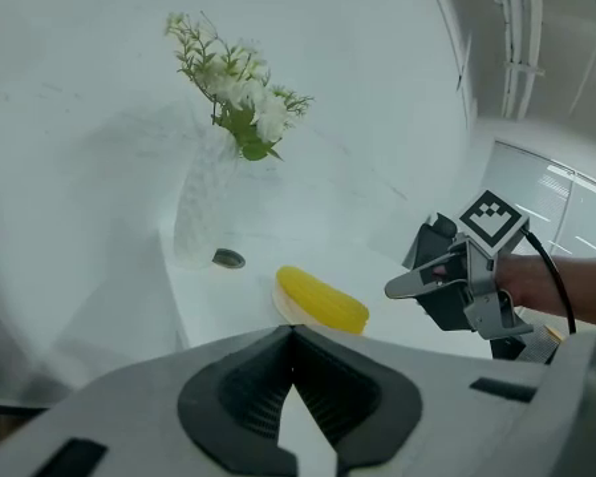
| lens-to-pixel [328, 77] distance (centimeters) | 43.2 |
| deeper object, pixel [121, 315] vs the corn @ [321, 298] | pixel [121, 315] |
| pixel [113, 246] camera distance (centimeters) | 30.2 |
